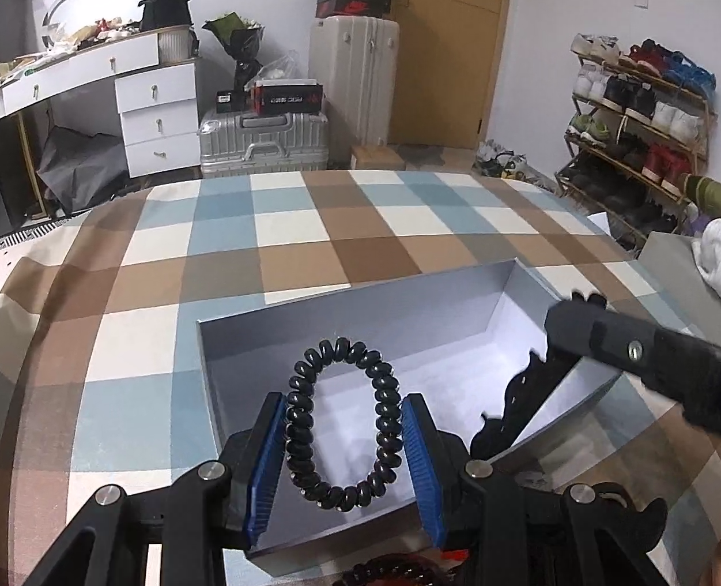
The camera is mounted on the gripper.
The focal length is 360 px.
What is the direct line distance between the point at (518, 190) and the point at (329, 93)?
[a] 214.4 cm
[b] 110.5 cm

[b] 110.5 cm

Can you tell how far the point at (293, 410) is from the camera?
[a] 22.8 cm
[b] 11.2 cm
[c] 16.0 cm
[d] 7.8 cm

[b] 11.2 cm

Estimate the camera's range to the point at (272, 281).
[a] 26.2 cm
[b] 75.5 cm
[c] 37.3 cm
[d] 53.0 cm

[a] 26.2 cm

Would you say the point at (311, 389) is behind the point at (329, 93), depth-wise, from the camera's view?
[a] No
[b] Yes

[a] No

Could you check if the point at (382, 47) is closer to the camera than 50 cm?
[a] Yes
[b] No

[b] No

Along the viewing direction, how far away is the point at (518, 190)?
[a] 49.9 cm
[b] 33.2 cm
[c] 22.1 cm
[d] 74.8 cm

[a] 49.9 cm

